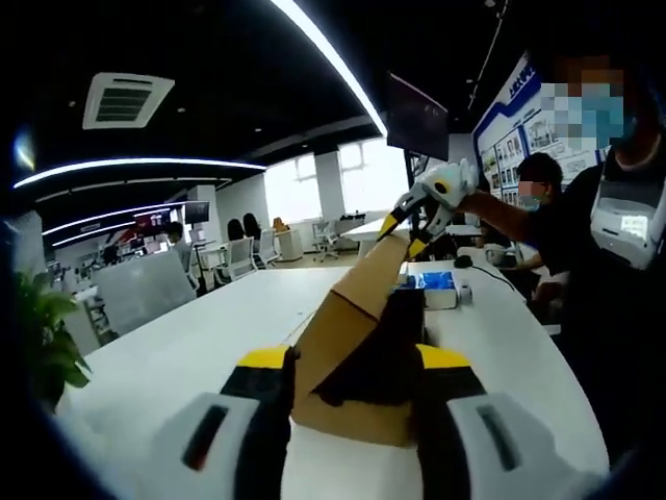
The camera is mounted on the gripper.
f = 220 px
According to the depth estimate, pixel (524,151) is 5.7 feet from the camera.
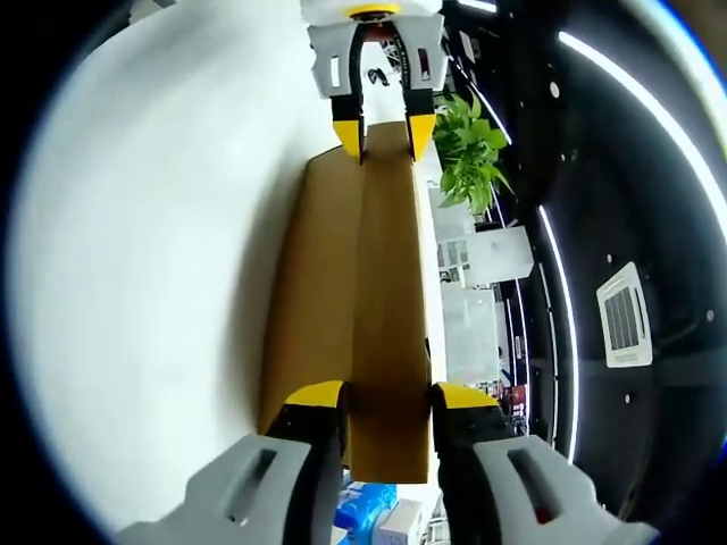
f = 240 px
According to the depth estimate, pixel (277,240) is 0.7 feet from the camera.
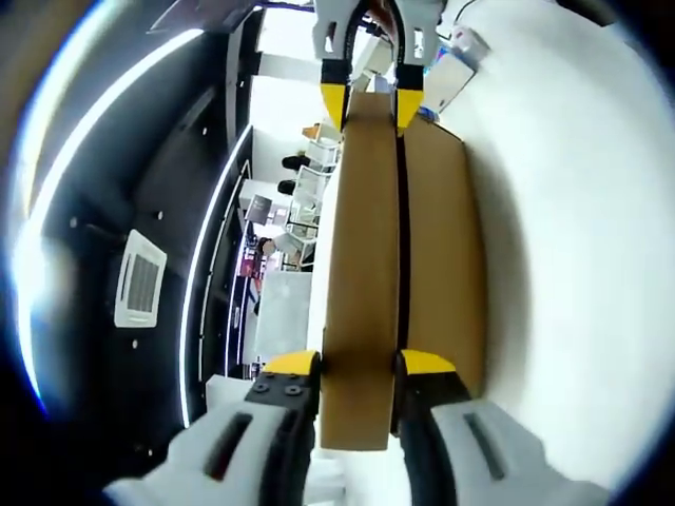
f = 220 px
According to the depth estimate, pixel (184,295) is 9.7 feet from the camera.
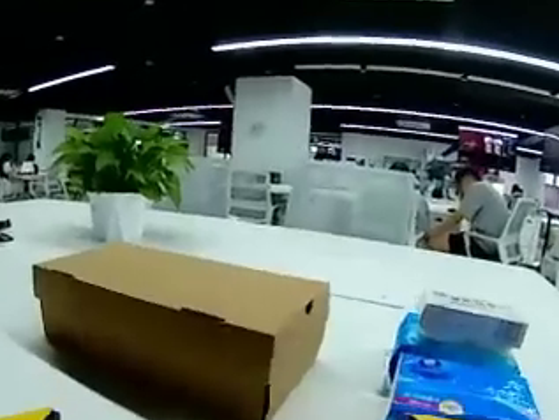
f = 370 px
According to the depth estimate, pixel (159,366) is 1.0 feet from the camera.
